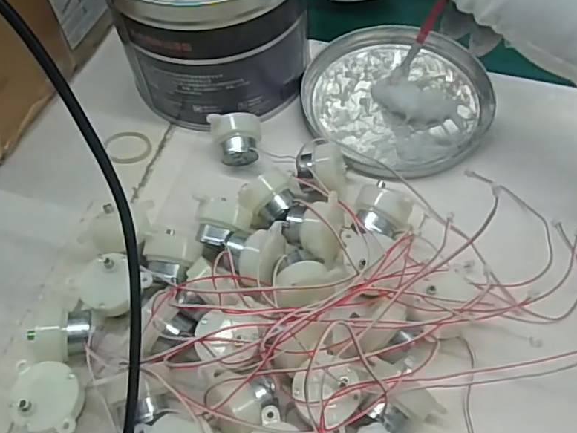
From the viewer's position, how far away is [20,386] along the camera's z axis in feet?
0.874

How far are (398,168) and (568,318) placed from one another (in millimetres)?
133

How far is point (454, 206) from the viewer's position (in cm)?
33.7

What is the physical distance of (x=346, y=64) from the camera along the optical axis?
0.403 meters

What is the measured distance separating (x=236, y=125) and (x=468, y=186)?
15.1cm

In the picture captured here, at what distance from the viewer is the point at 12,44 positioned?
34.2 centimetres

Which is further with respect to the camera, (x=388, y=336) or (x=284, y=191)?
(x=284, y=191)

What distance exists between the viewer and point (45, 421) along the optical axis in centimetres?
26.0

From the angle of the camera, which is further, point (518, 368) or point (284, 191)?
point (284, 191)

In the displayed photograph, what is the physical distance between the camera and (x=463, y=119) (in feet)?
1.219

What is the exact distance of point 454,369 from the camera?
0.286 metres

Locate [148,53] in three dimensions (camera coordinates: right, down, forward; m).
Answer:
(-0.084, -0.098, 0.328)

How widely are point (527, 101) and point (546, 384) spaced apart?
7.41 inches

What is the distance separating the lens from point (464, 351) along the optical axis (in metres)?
0.291

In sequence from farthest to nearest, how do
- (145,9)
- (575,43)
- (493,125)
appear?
1. (493,125)
2. (145,9)
3. (575,43)

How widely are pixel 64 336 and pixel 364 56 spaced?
0.278 metres

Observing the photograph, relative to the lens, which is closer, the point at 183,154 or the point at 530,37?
the point at 530,37

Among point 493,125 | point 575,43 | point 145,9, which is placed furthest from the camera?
point 493,125

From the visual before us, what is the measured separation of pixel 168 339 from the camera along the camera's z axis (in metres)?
0.279

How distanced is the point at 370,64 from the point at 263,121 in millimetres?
95

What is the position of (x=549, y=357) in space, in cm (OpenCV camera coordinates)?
(13.7, 7.4, 28.6)

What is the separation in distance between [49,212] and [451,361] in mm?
257

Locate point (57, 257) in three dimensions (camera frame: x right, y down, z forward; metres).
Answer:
(-0.138, 0.024, 0.331)
